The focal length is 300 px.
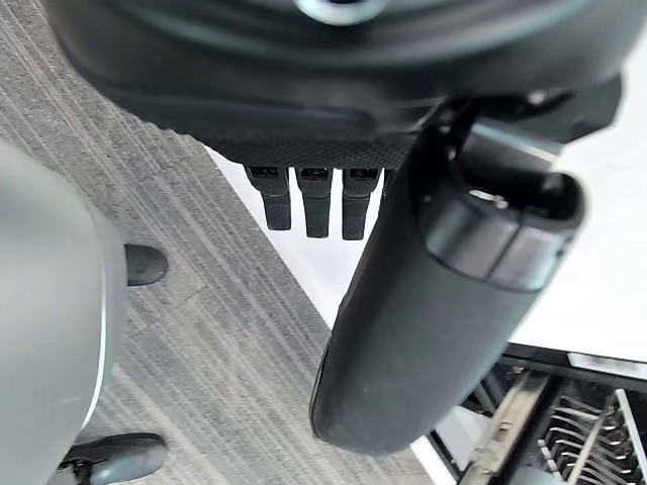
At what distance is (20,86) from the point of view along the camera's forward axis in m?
0.445

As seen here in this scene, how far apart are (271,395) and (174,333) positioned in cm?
21.6

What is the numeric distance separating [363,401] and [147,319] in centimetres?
55.3

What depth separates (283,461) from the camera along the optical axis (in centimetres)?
59.2

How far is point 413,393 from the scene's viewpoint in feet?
0.197

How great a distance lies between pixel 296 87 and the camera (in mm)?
43

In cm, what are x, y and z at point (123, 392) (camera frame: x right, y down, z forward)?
(-34.5, 22.1, 48.5)

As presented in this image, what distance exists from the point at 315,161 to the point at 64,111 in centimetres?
60.8

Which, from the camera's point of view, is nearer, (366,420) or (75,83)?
(366,420)

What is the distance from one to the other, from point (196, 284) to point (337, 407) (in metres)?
0.538

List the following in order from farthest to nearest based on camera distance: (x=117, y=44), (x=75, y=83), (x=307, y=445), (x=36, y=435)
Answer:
1. (x=307, y=445)
2. (x=75, y=83)
3. (x=36, y=435)
4. (x=117, y=44)

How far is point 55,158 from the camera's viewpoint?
18.15 inches

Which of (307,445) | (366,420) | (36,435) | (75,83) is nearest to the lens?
(366,420)

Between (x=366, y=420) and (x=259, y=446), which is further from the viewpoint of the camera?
(x=259, y=446)

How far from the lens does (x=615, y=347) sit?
0.748 feet

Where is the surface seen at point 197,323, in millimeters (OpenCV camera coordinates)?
(-251, 122, 540)

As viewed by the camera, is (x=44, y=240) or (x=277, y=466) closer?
(x=44, y=240)

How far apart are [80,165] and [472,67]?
62.0cm

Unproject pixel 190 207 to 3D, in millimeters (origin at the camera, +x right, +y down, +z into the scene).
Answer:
(-266, -87, 546)

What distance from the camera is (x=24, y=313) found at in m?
0.110

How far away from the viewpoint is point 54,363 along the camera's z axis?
0.391 feet

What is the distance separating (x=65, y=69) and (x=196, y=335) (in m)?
0.480

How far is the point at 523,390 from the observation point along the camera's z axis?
31.3 cm
